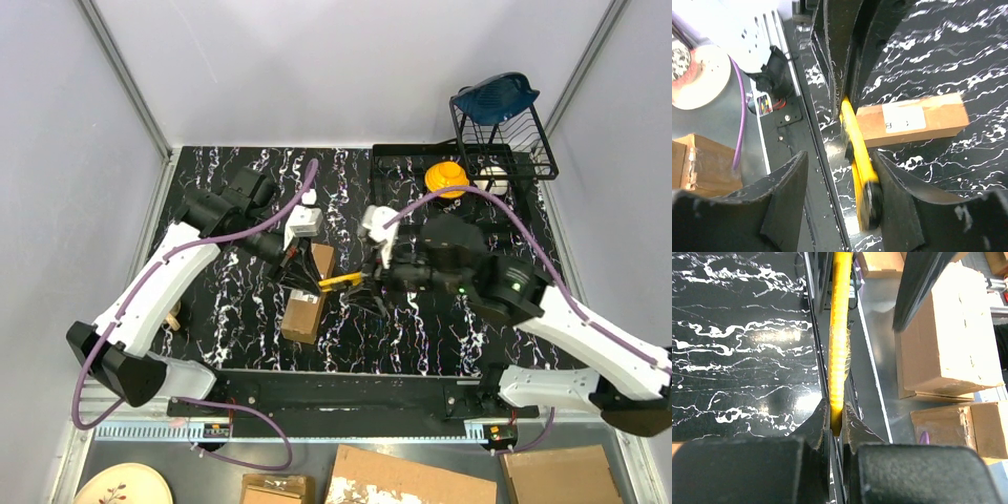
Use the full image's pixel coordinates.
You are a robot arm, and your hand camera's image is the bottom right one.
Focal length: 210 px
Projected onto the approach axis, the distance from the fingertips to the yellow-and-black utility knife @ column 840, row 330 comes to 0.5 inches.
